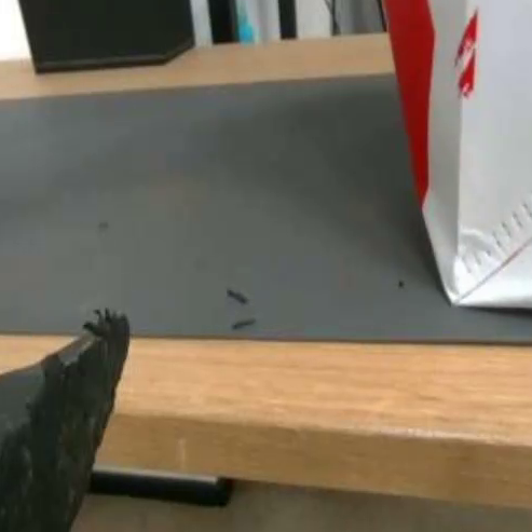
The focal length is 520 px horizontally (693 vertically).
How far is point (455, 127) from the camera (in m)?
0.224
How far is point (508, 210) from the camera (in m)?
0.223
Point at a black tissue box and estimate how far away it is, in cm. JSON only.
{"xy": [119, 13], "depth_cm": 69.2}
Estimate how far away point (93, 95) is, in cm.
61.0
